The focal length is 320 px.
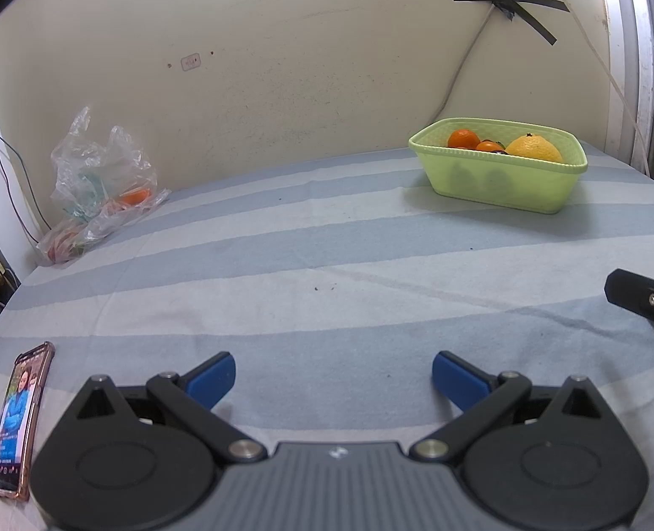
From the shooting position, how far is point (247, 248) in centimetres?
28.2

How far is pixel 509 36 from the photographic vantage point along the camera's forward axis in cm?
34.2

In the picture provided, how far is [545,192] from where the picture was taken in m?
0.217

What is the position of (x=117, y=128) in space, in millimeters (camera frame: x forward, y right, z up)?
(413, -356, 237)

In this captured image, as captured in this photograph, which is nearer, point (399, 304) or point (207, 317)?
point (399, 304)

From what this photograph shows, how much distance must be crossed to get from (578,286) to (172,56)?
0.593 m

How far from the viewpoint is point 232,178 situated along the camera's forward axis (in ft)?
1.641

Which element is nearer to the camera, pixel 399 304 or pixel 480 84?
pixel 399 304

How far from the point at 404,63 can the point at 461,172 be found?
0.266 meters

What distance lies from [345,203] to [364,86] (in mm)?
243

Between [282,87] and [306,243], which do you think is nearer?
[306,243]

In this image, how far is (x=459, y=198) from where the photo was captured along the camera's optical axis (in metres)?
0.281

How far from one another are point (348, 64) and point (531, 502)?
505mm

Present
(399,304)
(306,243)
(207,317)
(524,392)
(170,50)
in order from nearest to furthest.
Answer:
(524,392)
(399,304)
(207,317)
(306,243)
(170,50)

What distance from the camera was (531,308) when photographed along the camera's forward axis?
161 millimetres

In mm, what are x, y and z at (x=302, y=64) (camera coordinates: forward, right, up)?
(407, -39, 303)

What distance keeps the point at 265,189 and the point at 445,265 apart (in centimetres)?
27.3

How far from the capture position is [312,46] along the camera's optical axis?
0.388 m

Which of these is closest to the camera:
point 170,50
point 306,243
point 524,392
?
point 524,392

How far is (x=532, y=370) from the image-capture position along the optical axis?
0.432 ft

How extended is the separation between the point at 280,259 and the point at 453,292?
0.452ft

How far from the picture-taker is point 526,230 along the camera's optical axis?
0.222m

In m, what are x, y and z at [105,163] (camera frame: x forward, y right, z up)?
(0.435, -0.389, 0.185)
